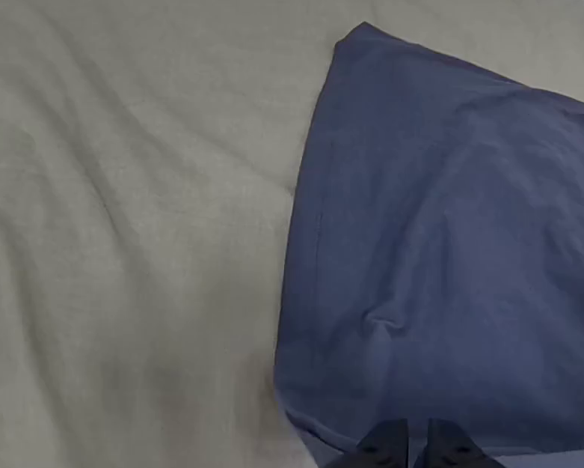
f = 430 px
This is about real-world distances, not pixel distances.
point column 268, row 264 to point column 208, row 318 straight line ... 5 cm
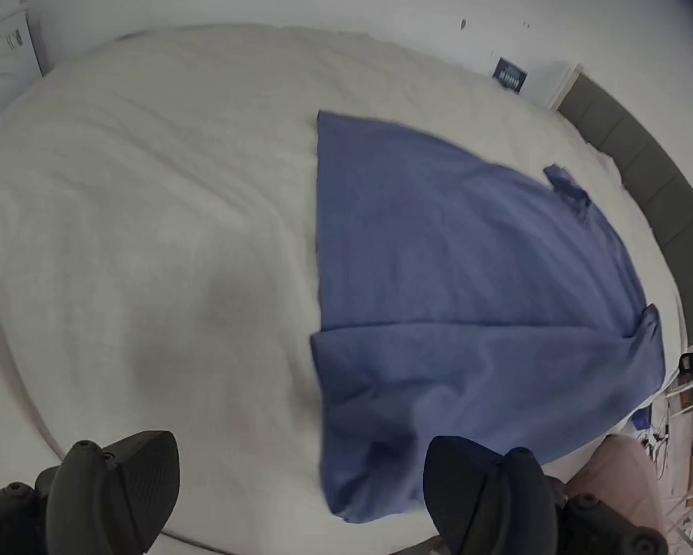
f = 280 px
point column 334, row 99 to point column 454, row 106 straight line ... 26 cm
